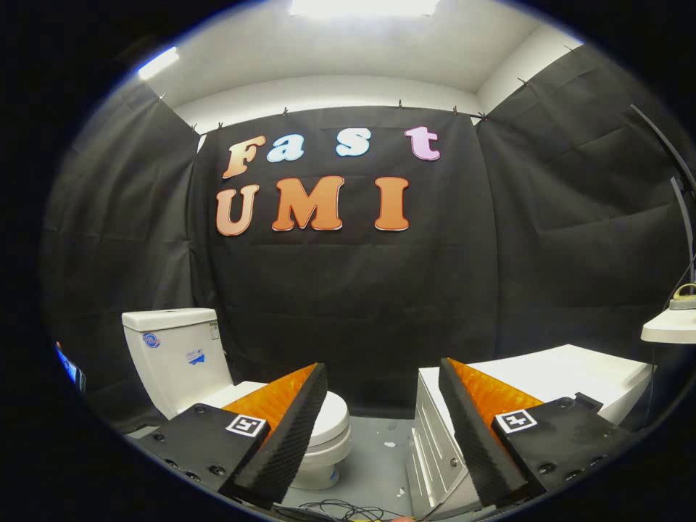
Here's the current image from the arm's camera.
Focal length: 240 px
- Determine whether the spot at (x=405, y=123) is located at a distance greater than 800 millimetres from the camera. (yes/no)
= Yes.
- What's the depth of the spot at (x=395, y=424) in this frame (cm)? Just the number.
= 94.8
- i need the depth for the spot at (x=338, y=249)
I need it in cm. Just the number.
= 127.0
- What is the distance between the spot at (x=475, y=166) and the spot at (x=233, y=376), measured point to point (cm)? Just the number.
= 226.8
